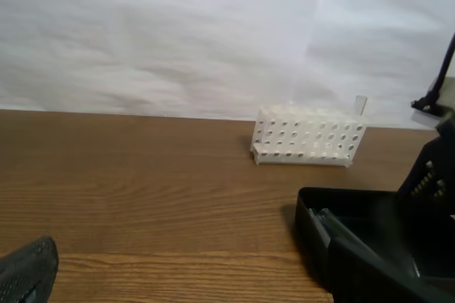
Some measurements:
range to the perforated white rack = 46.7 centimetres.
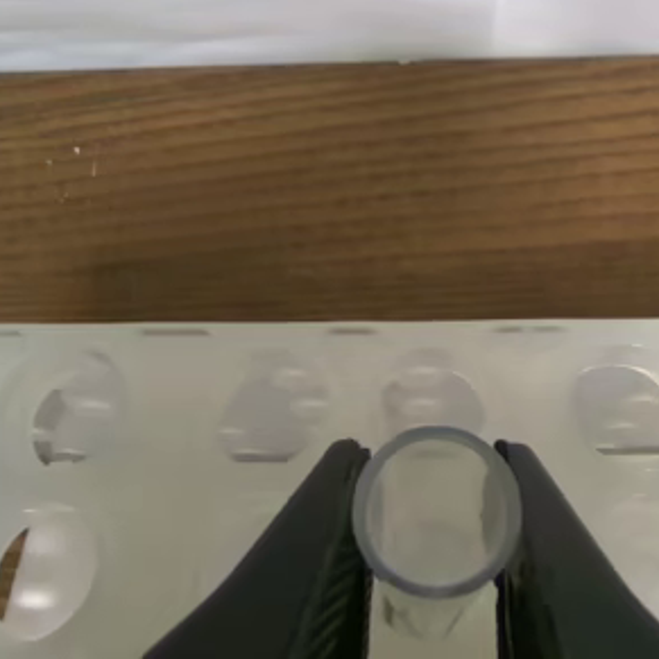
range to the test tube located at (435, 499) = 8.0 centimetres.
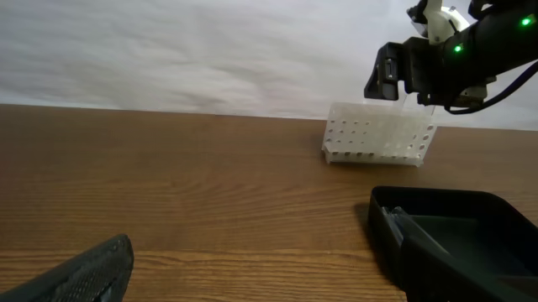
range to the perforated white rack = 46.6 centimetres.
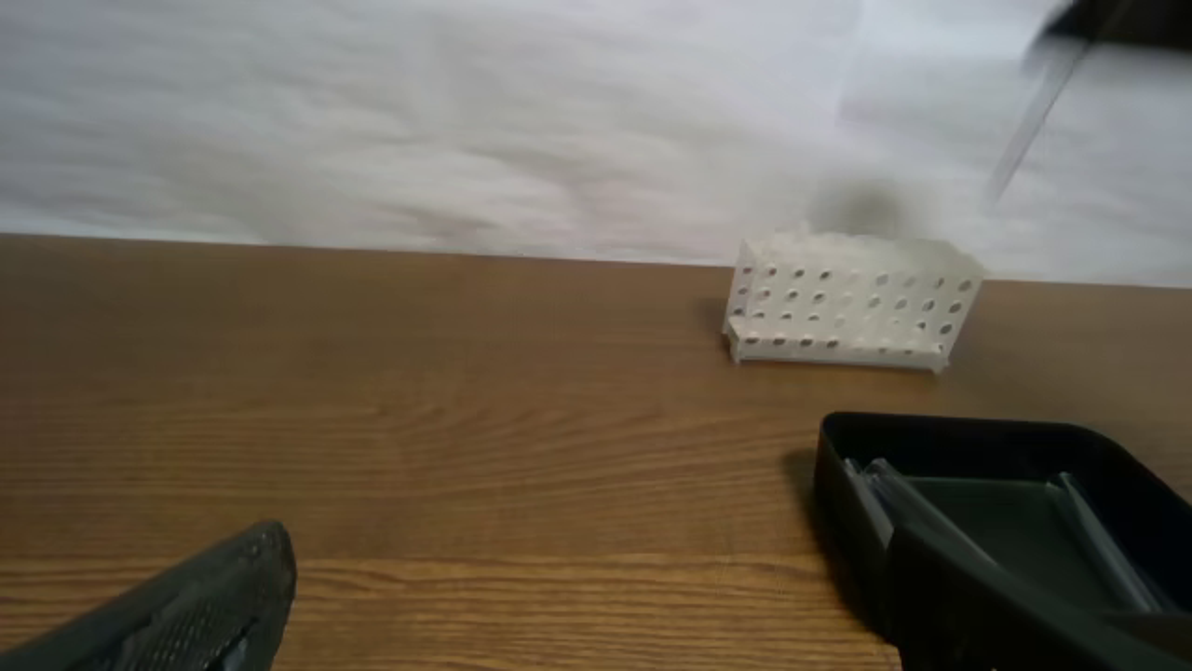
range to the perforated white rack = 46.8 centimetres.
